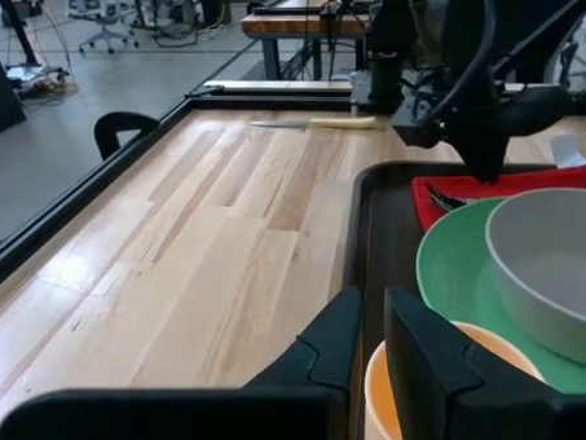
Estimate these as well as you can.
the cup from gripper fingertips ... 4 inches.
